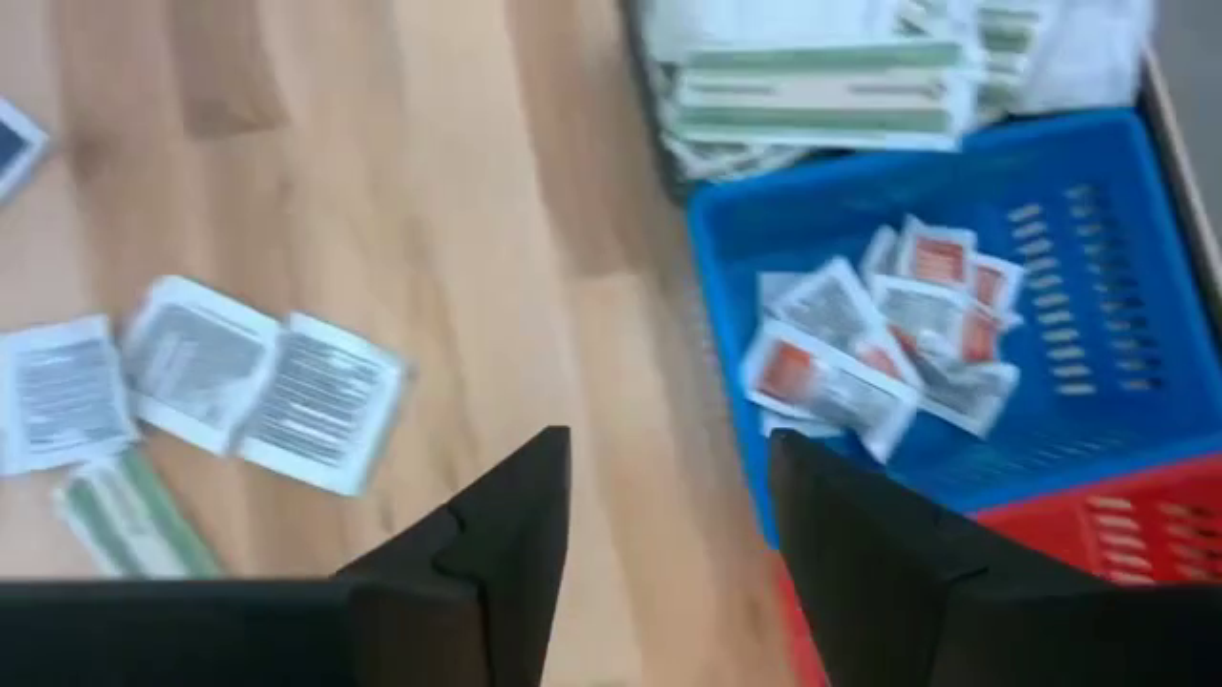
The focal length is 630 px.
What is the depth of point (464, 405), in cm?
23.5
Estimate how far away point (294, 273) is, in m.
0.24
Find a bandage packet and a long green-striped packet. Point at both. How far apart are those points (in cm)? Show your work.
Bandage packet: pixel (804, 378), depth ≈ 23.1 cm
Long green-striped packet: pixel (134, 531), depth ≈ 22.2 cm
Difference in the image plane ≈ 24.9 cm
Depth difference = 23.1 - 22.2 = 0.9 cm
Total distance = sqrt(difference in the image plane^2 + depth difference^2) = sqrt(24.9^2 + 0.9^2) = 24.9 cm
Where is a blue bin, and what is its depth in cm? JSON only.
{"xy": [1051, 184], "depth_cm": 22.5}
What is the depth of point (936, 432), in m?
0.24
